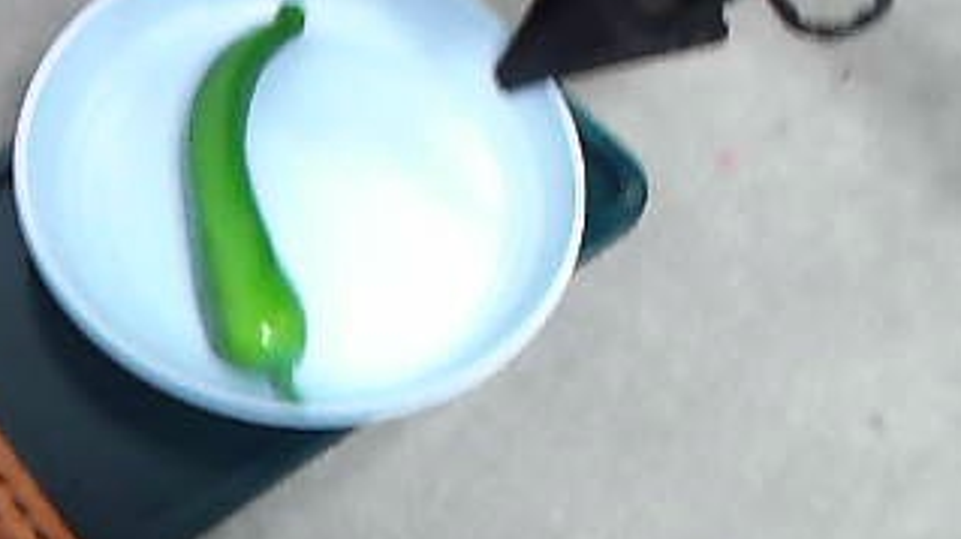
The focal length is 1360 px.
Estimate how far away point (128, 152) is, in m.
0.515
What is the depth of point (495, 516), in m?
0.477
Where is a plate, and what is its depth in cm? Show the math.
Pixel: (420, 191)
Opposite edges: (16, 182), (582, 182)
Size in pixels = 582 - 16 = 566 px
Real size ≈ 20.5 cm
Distance from the camera = focal length × real size / size in pixels = 1360 × 20.5 / 566 = 49.3 cm
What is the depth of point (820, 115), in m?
0.617
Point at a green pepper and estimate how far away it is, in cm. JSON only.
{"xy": [251, 311], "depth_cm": 46.4}
